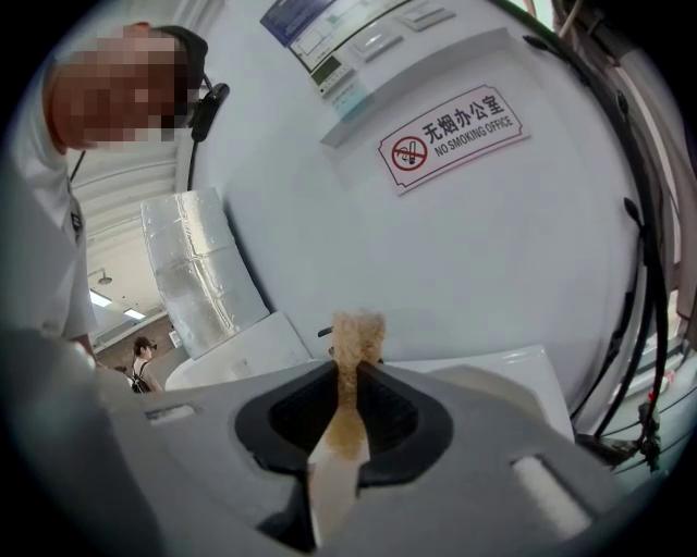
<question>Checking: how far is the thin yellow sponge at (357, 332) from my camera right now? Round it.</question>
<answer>4 inches</answer>
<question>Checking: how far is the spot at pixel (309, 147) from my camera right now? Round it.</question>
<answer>13 inches</answer>
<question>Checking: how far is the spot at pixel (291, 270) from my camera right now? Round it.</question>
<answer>21 inches</answer>
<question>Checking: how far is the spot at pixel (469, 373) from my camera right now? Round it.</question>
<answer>8 inches</answer>
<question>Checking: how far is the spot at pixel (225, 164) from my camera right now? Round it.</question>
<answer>23 inches</answer>
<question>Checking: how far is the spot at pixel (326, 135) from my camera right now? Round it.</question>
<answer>11 inches</answer>
